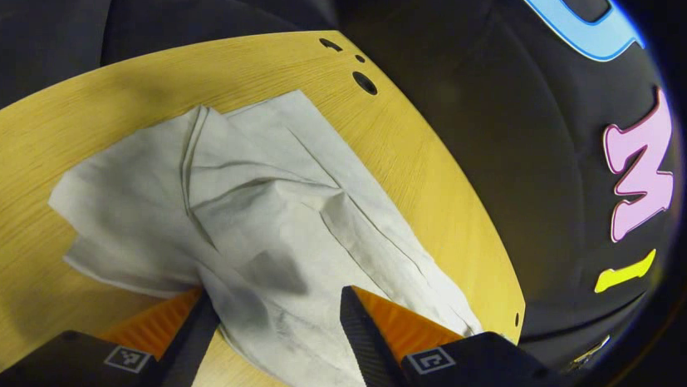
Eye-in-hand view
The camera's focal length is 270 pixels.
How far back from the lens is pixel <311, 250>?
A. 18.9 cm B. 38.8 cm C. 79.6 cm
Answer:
A.
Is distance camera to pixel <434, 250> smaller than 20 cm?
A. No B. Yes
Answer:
A.
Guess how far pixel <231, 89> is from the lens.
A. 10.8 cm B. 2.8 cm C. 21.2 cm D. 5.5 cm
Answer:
C.
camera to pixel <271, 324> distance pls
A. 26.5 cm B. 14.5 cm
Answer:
B.
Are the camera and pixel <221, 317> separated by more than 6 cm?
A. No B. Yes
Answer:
B.
